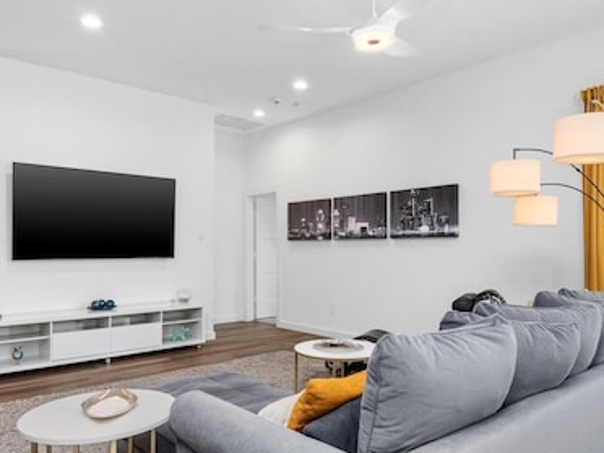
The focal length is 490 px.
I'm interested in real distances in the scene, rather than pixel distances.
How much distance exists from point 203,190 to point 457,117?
9.76ft

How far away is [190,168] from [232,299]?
2.37 m

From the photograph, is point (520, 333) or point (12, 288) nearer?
point (520, 333)

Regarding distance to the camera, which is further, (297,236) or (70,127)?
(297,236)

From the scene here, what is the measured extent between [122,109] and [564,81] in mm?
4290

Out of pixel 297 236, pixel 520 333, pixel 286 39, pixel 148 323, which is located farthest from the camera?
pixel 297 236

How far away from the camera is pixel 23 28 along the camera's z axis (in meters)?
3.99

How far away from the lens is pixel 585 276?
12.9 ft

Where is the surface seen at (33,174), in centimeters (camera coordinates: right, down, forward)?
(-253, -48, 459)

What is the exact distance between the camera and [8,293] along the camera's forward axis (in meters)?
4.48

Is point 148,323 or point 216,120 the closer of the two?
point 148,323

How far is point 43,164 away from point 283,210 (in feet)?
10.3

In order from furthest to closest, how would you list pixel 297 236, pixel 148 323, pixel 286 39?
pixel 297 236 → pixel 148 323 → pixel 286 39

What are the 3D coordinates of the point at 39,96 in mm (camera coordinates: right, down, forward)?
(-2530, -1241, 4745)

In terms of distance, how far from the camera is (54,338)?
4410 millimetres

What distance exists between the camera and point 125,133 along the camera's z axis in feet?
17.4

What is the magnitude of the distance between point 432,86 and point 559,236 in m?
2.01

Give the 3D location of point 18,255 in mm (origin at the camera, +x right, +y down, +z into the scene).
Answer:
(-2632, 279, 4488)

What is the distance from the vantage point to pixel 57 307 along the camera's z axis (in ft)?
15.6

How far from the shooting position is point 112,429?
1.58 meters

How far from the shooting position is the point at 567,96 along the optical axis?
4.18 meters

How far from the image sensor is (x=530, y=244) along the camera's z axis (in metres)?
4.37

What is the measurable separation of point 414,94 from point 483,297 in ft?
7.88
